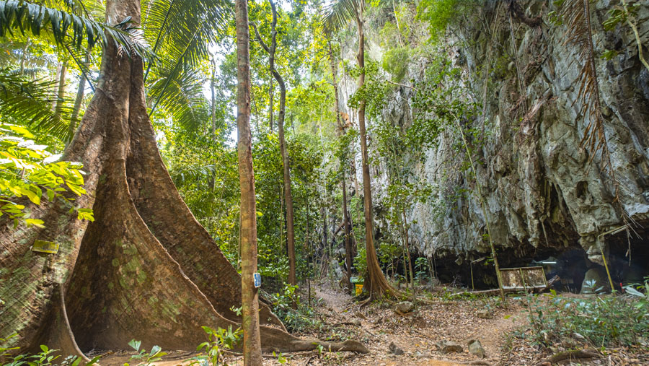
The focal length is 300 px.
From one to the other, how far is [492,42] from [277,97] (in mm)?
10530

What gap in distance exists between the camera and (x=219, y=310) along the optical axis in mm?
4445

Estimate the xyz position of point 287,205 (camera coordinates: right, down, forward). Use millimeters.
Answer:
(-943, 568, 7691)

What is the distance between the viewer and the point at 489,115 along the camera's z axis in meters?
10.1

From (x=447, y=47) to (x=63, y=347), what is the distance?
40.9 ft

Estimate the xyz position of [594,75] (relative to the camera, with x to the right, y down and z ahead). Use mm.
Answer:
(2421, -963, 2715)

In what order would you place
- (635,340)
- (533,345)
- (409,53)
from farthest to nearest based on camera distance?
1. (409,53)
2. (533,345)
3. (635,340)

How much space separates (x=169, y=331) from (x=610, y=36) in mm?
9083

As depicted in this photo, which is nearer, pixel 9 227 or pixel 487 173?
pixel 9 227

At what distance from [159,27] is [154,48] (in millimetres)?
849

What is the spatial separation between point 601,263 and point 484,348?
5.18m

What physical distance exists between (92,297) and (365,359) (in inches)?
151

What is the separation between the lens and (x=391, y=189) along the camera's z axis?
9.79 meters

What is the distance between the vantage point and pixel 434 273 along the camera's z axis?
1627cm

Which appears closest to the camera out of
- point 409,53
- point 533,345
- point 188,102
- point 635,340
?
point 635,340

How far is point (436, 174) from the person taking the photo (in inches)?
539

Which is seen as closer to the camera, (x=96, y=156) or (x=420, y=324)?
(x=96, y=156)

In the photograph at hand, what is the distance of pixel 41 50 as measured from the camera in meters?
8.70

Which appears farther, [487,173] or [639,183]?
[487,173]

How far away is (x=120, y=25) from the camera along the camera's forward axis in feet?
13.4

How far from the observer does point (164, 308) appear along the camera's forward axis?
12.3 feet

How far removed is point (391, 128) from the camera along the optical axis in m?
11.0

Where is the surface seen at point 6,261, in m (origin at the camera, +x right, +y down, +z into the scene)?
(-3.01, 0.74, 2.86)
